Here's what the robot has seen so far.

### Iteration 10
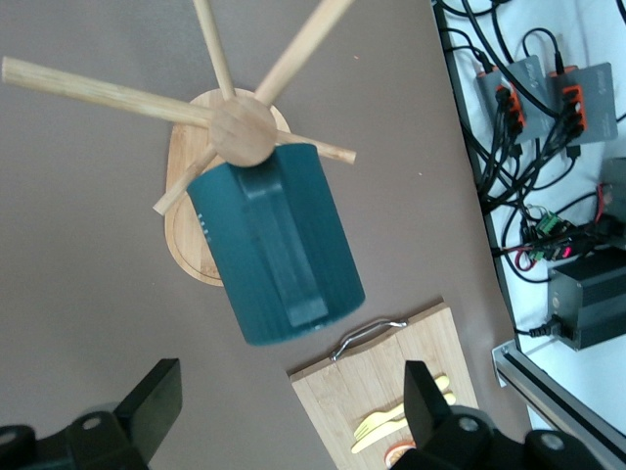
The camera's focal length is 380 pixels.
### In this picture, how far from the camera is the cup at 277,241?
17.8 cm

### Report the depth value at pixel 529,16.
44.1 cm

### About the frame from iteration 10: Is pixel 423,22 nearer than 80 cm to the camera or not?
Yes

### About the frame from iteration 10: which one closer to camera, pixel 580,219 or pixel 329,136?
Pixel 329,136


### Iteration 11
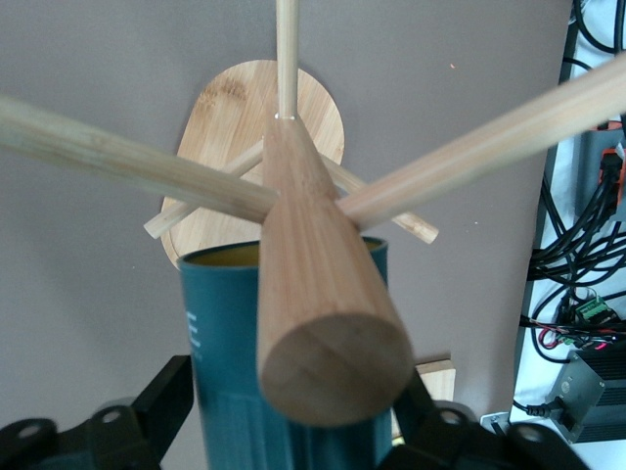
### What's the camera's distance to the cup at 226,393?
11.6 cm

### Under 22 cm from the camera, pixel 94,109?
No

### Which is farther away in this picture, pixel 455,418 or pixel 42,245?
Pixel 42,245


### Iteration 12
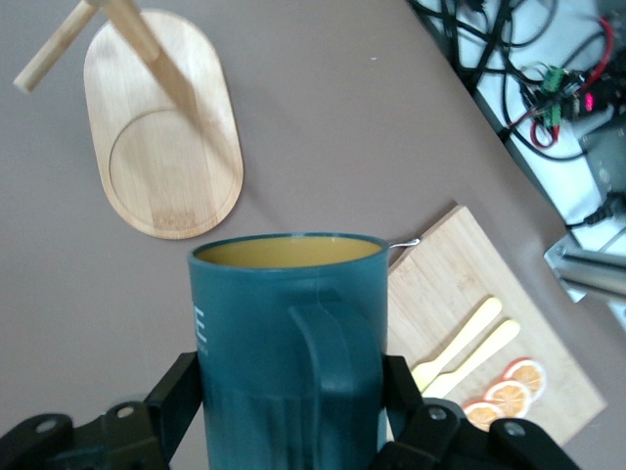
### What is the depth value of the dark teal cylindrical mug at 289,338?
10.8 cm

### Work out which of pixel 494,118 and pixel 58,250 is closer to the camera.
Pixel 58,250

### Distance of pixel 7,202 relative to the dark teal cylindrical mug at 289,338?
39.3 cm

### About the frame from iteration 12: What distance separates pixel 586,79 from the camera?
42.1 cm

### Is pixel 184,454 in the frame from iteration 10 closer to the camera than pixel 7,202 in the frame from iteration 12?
No


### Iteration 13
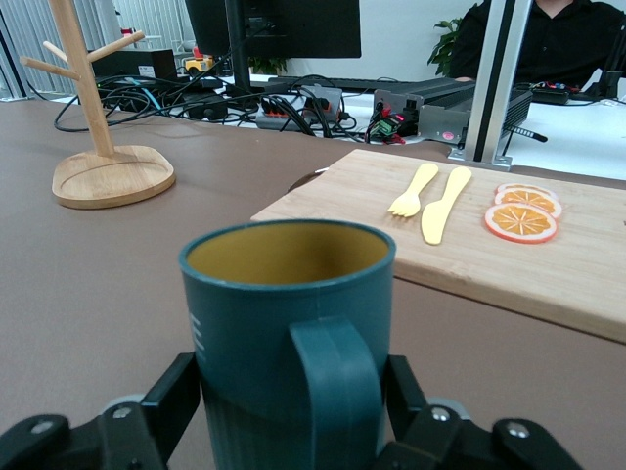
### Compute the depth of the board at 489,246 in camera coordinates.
30.0 cm

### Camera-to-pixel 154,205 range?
41.8 cm

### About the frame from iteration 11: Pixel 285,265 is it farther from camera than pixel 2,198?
No


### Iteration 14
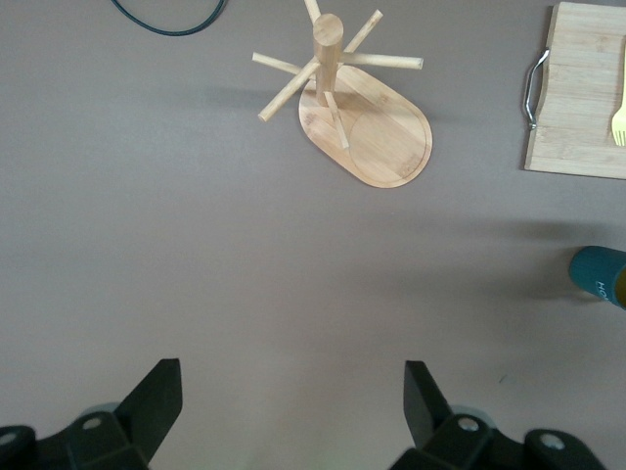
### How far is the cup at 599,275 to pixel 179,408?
62.3 cm

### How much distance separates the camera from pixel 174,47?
56.9 cm

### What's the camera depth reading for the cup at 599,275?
55.6 cm


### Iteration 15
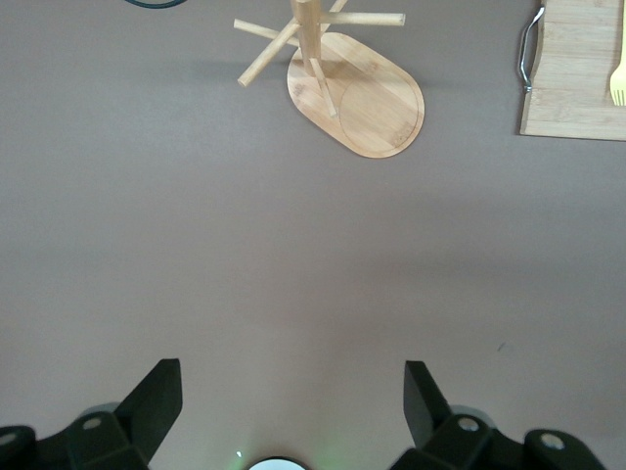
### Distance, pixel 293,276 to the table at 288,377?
18.8 cm

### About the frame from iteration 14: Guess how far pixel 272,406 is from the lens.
66.6 cm

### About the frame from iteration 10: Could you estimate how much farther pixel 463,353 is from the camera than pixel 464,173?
7.3 cm

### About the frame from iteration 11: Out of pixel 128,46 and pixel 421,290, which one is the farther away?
Pixel 421,290

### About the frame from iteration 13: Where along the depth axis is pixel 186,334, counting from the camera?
24.4 cm

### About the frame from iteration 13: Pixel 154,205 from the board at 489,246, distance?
34.1 cm

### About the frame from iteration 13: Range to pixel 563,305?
24.2 cm

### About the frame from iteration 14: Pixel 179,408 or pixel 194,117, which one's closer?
Pixel 179,408

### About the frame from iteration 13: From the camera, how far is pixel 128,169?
48.7 cm

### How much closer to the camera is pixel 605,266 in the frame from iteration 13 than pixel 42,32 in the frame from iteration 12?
8.0 cm

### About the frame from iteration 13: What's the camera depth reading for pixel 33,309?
26.7 cm

